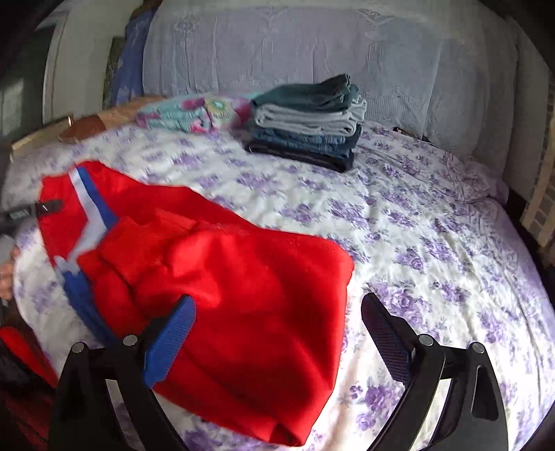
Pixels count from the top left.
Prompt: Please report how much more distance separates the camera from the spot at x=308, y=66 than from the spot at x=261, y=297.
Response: 20.5 inches

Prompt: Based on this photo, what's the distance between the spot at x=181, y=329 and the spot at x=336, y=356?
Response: 3.5 inches

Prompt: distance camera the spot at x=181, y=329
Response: 3.5 inches

